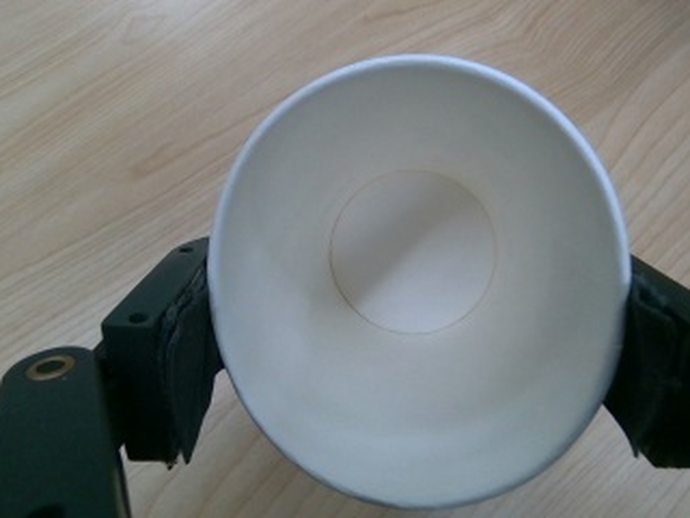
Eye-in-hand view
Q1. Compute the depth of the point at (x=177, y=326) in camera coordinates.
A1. The depth is 7.4 cm.

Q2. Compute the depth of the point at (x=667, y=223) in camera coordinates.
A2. The depth is 18.0 cm.

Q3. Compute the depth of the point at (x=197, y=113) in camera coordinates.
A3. The depth is 18.8 cm.

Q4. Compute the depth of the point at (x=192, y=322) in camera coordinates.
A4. The depth is 8.0 cm.

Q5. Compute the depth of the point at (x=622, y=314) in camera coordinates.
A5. The depth is 8.1 cm.

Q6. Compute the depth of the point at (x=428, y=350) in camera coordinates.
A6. The depth is 10.5 cm.

